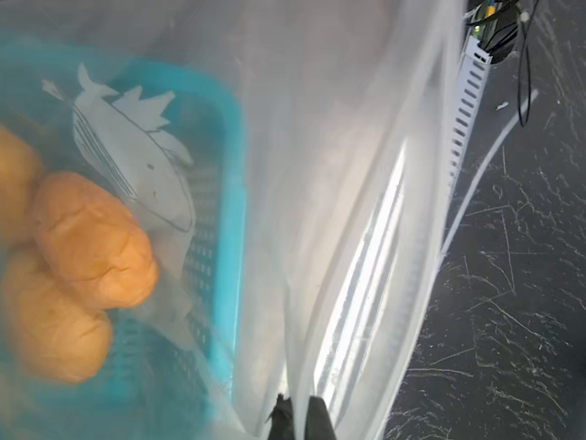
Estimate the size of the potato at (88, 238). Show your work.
Real size ≈ 9.2 cm
Endpoints: (38, 188), (147, 297)
Apparent size = √((147 - 38)² + (297 - 188)²) = 154 px
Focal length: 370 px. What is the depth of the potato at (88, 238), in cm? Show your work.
Distance from the camera = focal length · real size / apparent size = 370 · 9.2 / 154 = 22.1 cm
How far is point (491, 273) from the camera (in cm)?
42.0
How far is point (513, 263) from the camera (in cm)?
42.9
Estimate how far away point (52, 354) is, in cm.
22.5
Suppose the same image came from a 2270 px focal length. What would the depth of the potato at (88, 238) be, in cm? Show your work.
Distance from the camera = focal length · real size / apparent size = 2270 · 9.2 / 154 = 135.6 cm
